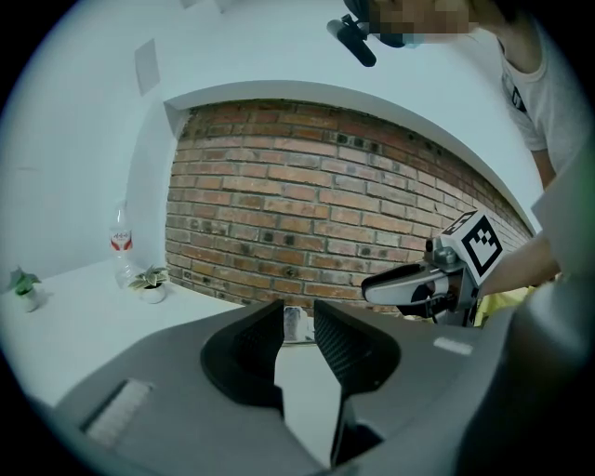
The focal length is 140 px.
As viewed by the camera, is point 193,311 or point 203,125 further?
point 203,125

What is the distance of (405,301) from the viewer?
141 millimetres

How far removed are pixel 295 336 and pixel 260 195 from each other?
0.44 meters

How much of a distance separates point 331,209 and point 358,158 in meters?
0.22

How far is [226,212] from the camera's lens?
0.48m

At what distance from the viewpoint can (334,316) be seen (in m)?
0.08

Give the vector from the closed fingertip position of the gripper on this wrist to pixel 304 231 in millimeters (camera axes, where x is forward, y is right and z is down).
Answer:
(382, 8, -67)

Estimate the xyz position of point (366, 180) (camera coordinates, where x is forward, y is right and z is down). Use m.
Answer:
(0.472, 0.247, -0.204)

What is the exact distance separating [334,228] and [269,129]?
0.45 m

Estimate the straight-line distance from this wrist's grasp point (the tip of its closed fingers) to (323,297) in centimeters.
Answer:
45.8

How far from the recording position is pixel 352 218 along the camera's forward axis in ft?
1.60

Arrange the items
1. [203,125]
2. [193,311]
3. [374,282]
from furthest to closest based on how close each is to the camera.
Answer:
[203,125], [193,311], [374,282]

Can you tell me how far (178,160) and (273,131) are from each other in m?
0.44

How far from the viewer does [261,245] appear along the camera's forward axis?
1.633 ft

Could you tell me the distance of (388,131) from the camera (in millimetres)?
445

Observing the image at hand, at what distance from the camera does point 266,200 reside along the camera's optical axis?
480 millimetres

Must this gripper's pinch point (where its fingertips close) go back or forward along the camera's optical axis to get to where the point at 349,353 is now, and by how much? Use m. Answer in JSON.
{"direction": "back", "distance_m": 0.052}

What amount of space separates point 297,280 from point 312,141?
0.52 meters

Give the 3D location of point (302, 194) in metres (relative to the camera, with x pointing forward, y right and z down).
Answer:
(0.478, 0.010, -0.143)

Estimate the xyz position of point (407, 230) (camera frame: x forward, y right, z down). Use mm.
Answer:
(489, 437, -23)

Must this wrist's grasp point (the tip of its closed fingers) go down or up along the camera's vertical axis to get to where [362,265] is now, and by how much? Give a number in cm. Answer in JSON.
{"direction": "down", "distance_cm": 6.0}

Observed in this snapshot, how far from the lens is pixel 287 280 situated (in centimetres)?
51.2

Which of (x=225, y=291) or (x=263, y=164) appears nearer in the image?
(x=263, y=164)

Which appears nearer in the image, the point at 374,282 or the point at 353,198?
the point at 374,282

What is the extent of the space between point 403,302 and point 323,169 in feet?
1.50

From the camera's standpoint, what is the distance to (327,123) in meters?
0.45

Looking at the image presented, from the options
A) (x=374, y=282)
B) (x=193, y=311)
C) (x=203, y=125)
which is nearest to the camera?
(x=374, y=282)
